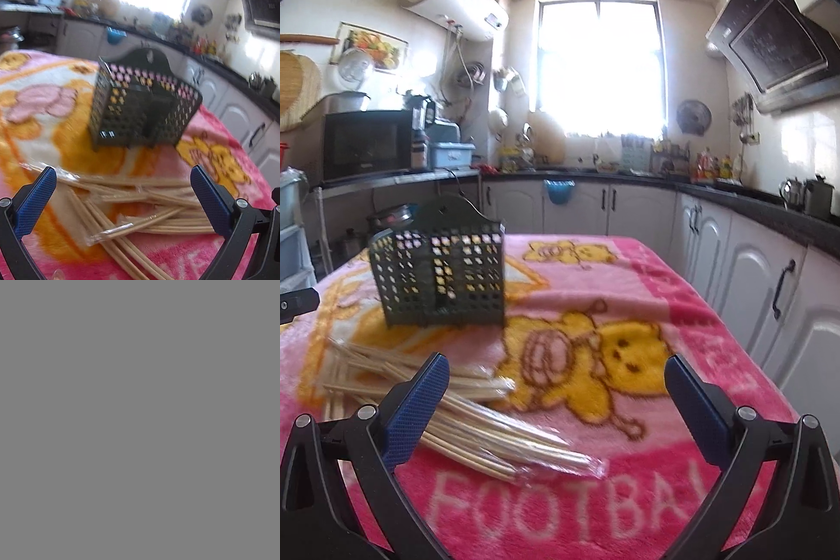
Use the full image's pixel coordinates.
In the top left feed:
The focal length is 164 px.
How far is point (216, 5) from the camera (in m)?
1.498
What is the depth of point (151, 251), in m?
0.142
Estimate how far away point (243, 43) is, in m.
1.246
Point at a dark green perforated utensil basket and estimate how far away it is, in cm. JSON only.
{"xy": [142, 109], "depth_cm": 23.6}
